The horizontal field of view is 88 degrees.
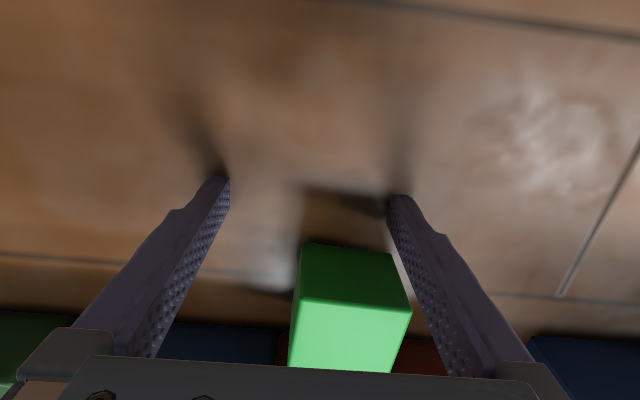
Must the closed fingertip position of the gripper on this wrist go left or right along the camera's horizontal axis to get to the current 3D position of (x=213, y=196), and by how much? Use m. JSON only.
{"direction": "left", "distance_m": 0.041}

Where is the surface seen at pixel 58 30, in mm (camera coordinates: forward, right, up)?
(133, -106, 68)

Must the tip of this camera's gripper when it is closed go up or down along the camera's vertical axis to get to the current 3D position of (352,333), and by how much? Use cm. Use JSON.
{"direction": "down", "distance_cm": 5.9}

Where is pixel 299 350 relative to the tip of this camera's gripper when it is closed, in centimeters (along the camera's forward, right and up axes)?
(-1.8, -0.5, -6.8)

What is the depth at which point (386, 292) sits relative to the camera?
0.15m

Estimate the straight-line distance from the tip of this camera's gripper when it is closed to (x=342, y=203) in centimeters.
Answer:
1.6

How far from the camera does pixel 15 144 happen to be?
15.3cm

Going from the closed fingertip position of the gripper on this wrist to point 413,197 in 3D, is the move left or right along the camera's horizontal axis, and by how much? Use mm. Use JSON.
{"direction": "right", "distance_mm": 52}

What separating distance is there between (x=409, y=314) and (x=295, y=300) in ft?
0.18

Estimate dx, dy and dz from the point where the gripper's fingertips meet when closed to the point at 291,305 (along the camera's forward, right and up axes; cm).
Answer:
(2.9, -1.2, -6.3)

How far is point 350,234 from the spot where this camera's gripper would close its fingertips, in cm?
2.9

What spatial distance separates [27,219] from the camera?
0.17 meters

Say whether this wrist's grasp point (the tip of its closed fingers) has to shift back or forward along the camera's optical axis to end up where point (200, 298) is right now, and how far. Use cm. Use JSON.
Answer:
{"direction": "forward", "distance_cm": 2.6}

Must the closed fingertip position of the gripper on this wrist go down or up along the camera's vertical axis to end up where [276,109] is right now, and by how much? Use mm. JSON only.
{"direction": "up", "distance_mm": 41}

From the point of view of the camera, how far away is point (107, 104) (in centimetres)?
14.6

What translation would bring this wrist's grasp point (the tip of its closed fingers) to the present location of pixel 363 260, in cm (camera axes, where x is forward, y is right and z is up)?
(0.2, 2.7, -3.1)

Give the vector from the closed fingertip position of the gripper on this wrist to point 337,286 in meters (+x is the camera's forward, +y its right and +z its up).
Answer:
(-0.020, 0.013, -0.039)

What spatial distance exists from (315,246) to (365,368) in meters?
0.06

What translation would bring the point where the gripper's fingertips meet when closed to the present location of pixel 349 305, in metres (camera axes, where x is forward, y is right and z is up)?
(-0.028, 0.017, -0.044)

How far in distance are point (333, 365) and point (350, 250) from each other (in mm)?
56
